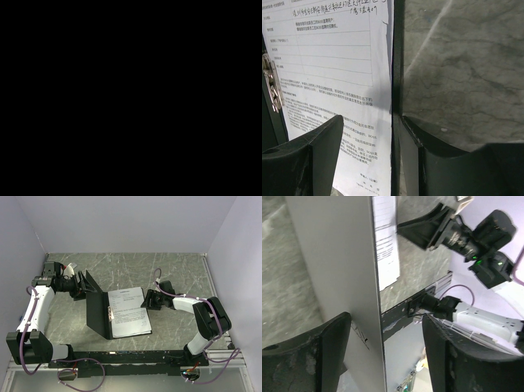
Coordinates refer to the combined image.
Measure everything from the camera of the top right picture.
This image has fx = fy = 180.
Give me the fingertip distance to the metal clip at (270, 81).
20.7 centimetres
